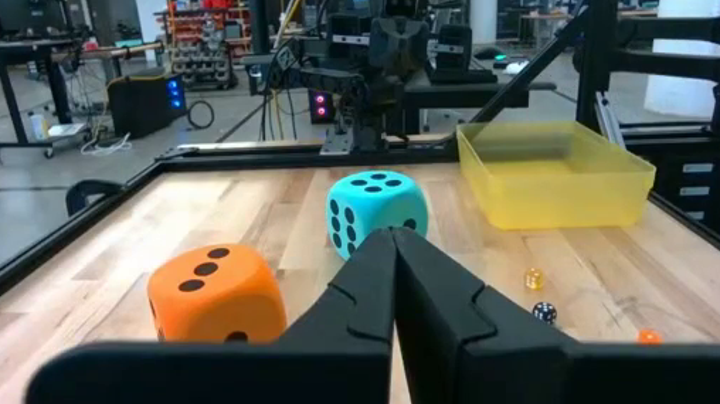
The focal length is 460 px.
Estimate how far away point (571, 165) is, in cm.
68.6
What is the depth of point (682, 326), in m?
0.36
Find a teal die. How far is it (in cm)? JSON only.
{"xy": [377, 200], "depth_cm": 43.8}
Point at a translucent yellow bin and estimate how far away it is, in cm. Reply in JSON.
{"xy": [553, 179], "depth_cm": 50.8}
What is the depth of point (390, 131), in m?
0.85
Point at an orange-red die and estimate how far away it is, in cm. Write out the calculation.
Pixel: (213, 287)
Opposite edges: (149, 293), (279, 293)
Apparent size = 279 − 149 = 130 px
Actual size ≈ 8.7 cm
Depth = focal length × actual size ÷ apparent size = 460 × 8.7 ÷ 130 = 30.8 cm
